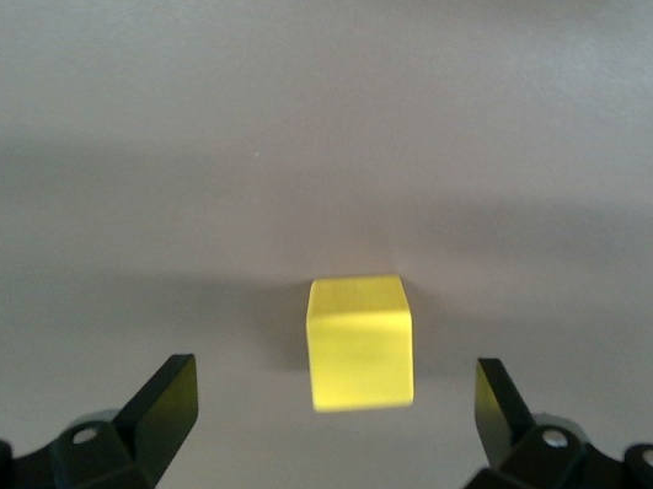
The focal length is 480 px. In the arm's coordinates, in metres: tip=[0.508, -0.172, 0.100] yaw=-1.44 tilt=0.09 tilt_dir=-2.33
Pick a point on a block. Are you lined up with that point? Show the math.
Block: at (359, 321)
Spot straight below the gripper: (339, 269)
Offset right in the picture ≈ 0.009 m
Offset up in the picture ≈ -0.012 m
Picture right, in the arm's axes = (cos(yaw), sin(yaw)) = (cos(-1.44), sin(-1.44)) = (0.130, -0.991)
Picture up, in the arm's axes = (-sin(yaw), cos(yaw)) = (0.991, 0.130)
Move = offset right * picture right + offset up * picture up = 0.009 * (0.130, -0.991) + (-0.012) * (0.991, 0.130) = (-0.011, -0.010) m
New position = tip + move = (0.508, -0.172) + (-0.011, -0.010) = (0.497, -0.182) m
Distance to move = sqrt((-0.011)^2 + (-0.010)^2) = 0.015 m
Lined up (within 0.02 m)? 0.015 < 0.02, so yes
